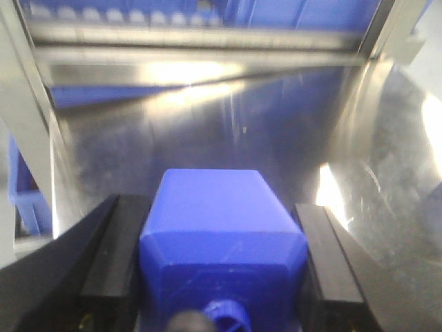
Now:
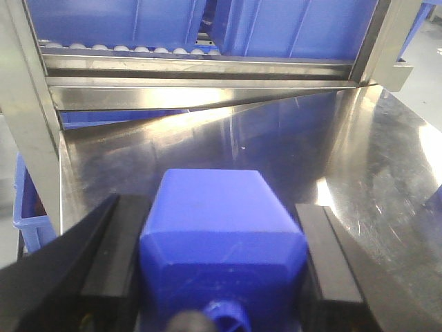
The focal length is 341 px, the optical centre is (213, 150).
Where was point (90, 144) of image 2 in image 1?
[82, 123]
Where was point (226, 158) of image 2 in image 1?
[227, 141]
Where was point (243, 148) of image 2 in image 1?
[244, 129]
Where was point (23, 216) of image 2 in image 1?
[18, 189]
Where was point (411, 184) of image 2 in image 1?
[418, 171]
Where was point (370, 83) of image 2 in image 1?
[381, 57]
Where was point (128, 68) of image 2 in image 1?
[122, 39]
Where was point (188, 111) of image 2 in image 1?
[186, 86]
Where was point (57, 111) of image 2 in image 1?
[47, 87]
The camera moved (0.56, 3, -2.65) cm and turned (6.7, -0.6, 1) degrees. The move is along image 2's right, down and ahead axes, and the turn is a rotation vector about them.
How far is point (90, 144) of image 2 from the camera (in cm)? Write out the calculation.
In image 1: (82, 123)
Lens distortion: small
Corrected for the turn = (82, 123) rotated by (-6.7, 0.6, -1) degrees = (86, 165)
Shift in y = 165 - 144 = 21 px
Pixels from centre = 165 - 150 = 15 px
Depth = (focal length * move down - pixels from centre * move ahead) / shift = (341 * 3 - 15 * (-2.65)) / 21 = (1023 - (-39.75)) / 21 = 1062.75 / 21 = 50.6 cm
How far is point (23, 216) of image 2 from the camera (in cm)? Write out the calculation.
In image 1: (18, 189)
Lens distortion: small
Corrected for the turn = (18, 189) rotated by (-6.7, 0.6, -1) degrees = (20, 233)
Shift in y = 233 - 216 = 17 px
Pixels from centre = 233 - 150 = 83 px
Depth = (focal length * move down - pixels from centre * move ahead) / shift = (341 * 3 - 83 * (-2.65)) / 17 = (1023 - (-219.95)) / 17 = 1242.95 / 17 = 73.1 cm
